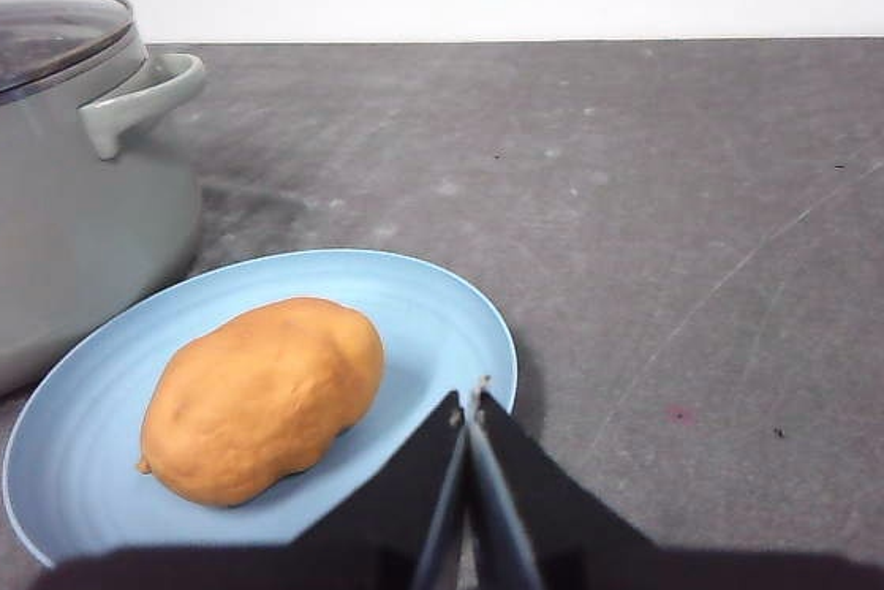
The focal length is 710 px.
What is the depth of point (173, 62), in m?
0.352
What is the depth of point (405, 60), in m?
0.727
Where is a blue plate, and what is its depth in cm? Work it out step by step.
Position in the image: (73, 487)
Edges: (19, 538), (456, 277)
Apparent size = sqrt((456 - 19)^2 + (538 - 277)^2) = 509 px
True size: about 20.1 cm
Depth = focal length * true size / apparent size = 710 * 20.1 / 509 = 28.0 cm
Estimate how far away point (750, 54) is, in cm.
65.6
